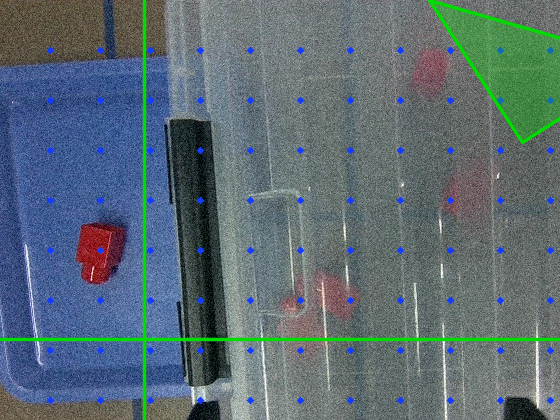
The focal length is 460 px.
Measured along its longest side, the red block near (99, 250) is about 6.1 centimetres.
